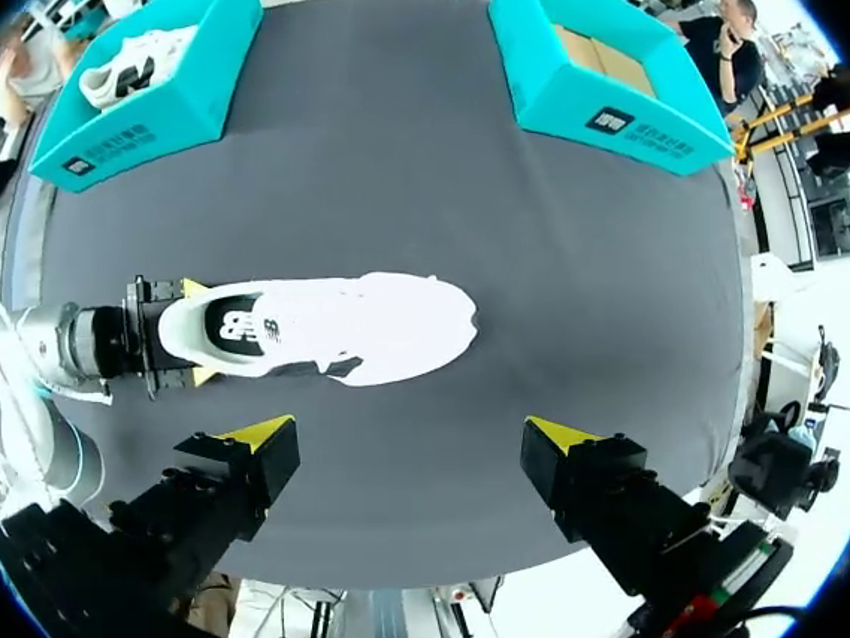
Input: With the photo rotated by two full turns, is the black insole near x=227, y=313 to the left or right of the shoe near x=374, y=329?
[1] left
[2] right
Output: 1
Input: Between saying the box near x=629, y=96 is on the photo's right and saying it is on the photo's left, which is the mistake, the second or the first?
[1] the first
[2] the second
Output: 2
Input: If the box drawn around the black insole is expanded until it covers the shoe too, which vertical edge of the box stays where it was, the left or right one?
[1] left
[2] right
Output: 1
